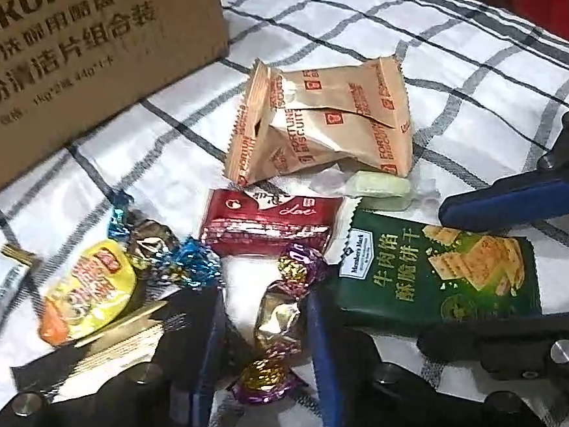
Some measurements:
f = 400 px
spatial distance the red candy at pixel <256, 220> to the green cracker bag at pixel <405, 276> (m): 0.06
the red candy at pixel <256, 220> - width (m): 0.02
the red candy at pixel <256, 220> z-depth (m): 0.15
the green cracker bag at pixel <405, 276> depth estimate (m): 0.13
